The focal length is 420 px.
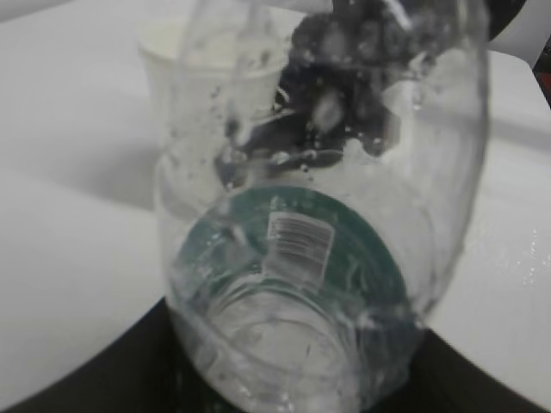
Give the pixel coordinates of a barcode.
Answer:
(300, 237)

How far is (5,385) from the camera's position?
0.428 feet
